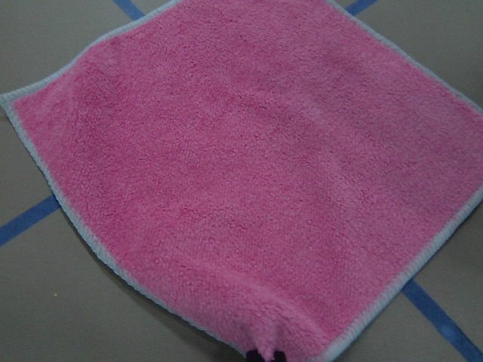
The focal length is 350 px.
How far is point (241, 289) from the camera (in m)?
0.165
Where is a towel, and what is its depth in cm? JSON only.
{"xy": [252, 156], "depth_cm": 21.0}
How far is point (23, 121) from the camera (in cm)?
22.1
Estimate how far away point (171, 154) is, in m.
0.209
